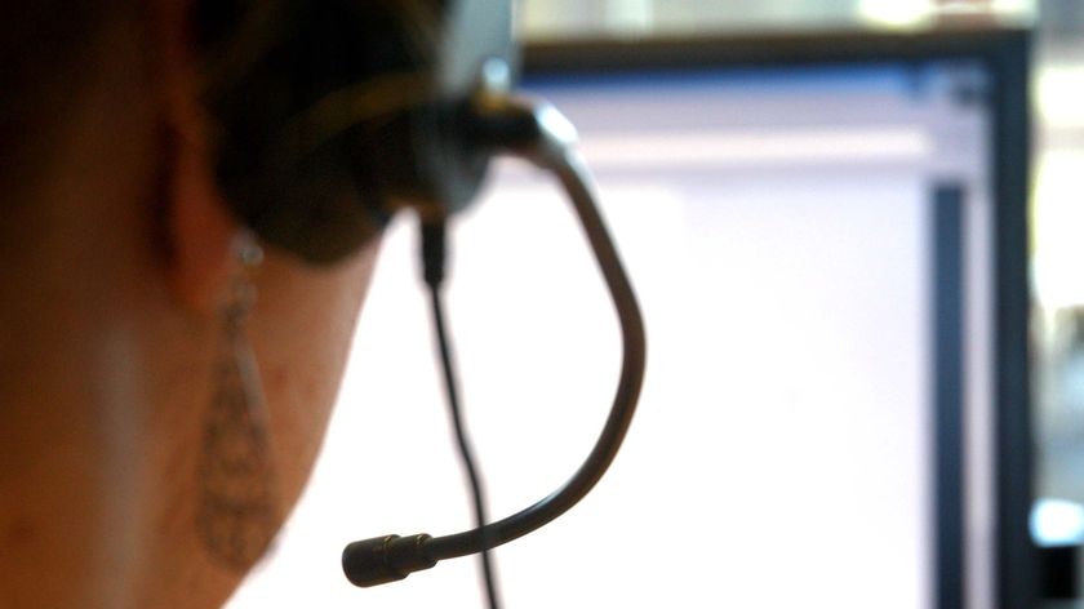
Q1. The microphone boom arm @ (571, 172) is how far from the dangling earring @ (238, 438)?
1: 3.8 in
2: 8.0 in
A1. 1

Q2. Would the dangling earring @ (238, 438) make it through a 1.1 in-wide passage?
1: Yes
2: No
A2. 1

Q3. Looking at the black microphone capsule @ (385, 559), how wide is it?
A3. 0.4 in.

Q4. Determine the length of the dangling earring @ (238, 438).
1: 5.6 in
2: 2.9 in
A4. 2

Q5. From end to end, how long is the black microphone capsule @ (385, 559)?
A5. 0.8 in.

